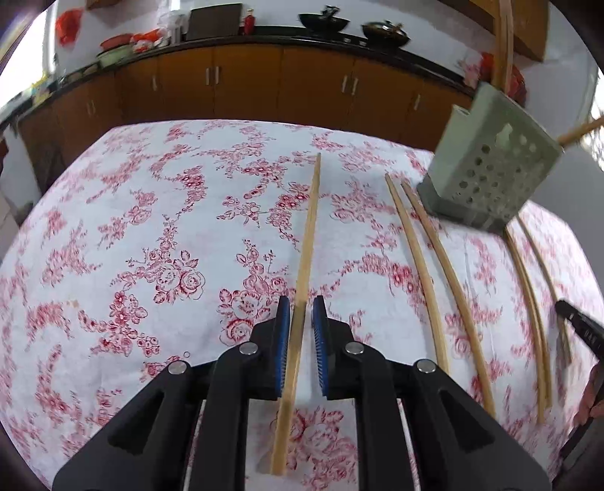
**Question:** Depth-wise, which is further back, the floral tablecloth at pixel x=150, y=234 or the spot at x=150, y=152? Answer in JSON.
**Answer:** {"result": "spot at x=150, y=152"}

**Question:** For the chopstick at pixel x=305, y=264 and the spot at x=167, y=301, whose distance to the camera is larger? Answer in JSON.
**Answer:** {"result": "chopstick at pixel x=305, y=264"}

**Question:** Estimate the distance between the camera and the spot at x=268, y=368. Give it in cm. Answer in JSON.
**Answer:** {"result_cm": 6.9}

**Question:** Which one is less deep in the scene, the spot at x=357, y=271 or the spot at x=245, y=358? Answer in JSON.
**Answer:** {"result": "spot at x=245, y=358"}

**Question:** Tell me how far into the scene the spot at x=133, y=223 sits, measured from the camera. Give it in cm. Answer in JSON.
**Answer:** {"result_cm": 15.4}

